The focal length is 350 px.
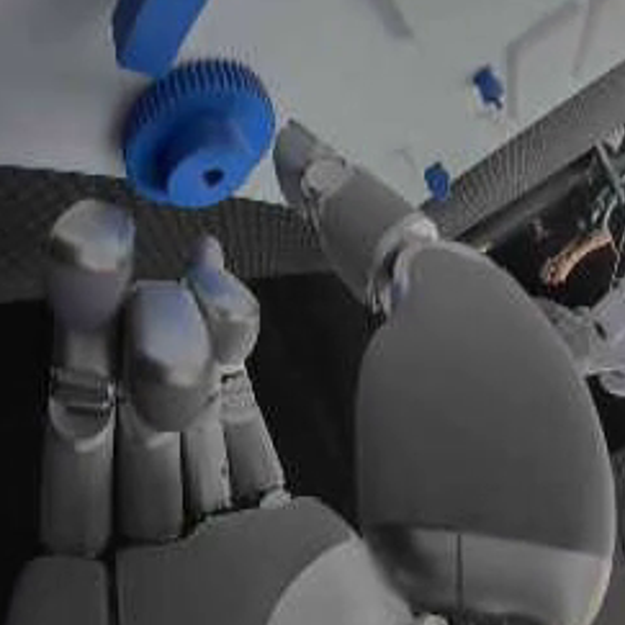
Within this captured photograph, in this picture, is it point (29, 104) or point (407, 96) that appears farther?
point (407, 96)

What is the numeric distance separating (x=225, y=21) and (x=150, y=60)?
0.134ft

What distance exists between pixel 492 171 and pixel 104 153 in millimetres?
435

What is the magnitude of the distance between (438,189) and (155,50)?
0.264 m

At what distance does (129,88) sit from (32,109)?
0.109ft

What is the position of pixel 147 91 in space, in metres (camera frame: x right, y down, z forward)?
(-0.055, -0.060, 0.100)

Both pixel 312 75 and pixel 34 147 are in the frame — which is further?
pixel 312 75

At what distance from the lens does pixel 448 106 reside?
0.668 feet

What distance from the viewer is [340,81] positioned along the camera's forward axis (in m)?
0.144

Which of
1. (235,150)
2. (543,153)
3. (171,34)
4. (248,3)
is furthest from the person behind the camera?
(543,153)

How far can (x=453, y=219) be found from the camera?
0.569 metres

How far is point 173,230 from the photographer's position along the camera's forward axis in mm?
197

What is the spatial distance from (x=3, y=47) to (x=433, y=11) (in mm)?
144

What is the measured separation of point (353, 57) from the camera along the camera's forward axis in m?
0.133

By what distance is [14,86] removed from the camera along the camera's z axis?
70 mm

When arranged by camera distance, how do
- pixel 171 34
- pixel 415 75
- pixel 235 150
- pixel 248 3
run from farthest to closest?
pixel 415 75 → pixel 235 150 → pixel 248 3 → pixel 171 34

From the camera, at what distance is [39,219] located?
127 millimetres

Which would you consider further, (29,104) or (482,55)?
(482,55)

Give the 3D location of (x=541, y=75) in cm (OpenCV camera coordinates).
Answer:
(16.4, -13.2, 19.4)

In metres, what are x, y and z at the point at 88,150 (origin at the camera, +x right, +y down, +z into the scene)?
(-0.084, -0.049, 0.109)

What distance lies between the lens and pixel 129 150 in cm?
10.6

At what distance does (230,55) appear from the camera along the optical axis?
106 mm

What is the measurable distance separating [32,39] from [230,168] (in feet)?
0.256
